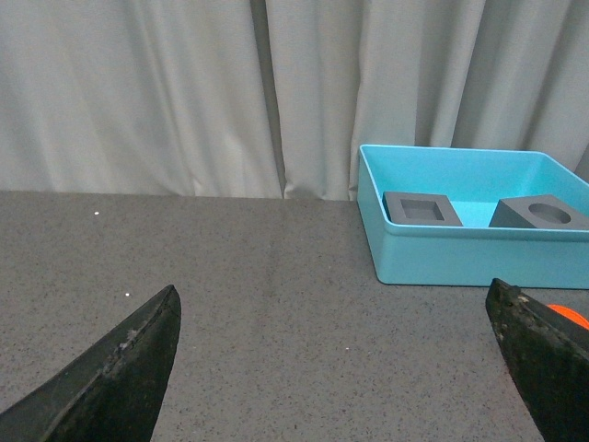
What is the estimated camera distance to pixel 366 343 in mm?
412

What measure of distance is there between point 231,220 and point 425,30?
0.410 m

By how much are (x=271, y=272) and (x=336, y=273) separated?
0.090 metres

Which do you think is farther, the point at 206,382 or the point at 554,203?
the point at 554,203

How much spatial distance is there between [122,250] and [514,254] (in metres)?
0.532

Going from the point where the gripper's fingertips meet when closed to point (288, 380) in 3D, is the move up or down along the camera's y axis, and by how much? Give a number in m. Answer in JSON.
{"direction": "down", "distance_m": 0.137}

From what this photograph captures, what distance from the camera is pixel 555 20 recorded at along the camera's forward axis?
0.534 metres

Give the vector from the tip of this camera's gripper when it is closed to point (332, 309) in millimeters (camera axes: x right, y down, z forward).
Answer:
(37, 84, 350)

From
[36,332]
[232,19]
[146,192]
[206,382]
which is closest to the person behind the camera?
[206,382]

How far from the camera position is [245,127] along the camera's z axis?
598 millimetres

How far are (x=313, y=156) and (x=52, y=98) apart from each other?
423 mm

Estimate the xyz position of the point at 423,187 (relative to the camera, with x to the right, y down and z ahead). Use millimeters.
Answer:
(235, -71, 663)

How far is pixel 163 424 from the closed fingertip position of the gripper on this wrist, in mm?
308

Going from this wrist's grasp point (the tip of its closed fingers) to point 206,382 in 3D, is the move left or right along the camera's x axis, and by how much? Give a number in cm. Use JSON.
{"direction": "left", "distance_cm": 9.8}

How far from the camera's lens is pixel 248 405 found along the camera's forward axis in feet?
1.140

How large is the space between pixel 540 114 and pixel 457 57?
20.6cm

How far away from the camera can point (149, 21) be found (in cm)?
51.8

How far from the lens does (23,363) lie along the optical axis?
0.378 m

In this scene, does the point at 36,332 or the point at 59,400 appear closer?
the point at 59,400

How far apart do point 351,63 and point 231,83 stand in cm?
18.5

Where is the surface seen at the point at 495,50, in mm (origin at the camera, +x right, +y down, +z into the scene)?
(309, -271, 558)

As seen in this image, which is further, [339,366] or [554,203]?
[554,203]

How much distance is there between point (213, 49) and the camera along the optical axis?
537mm

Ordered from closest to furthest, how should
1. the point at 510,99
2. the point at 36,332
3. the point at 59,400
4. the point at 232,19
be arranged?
the point at 59,400 < the point at 36,332 < the point at 232,19 < the point at 510,99

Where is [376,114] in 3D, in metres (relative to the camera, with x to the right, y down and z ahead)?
(0.132, -0.179, 0.586)

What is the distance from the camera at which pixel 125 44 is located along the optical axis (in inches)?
20.94

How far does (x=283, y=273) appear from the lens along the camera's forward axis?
1.656 ft
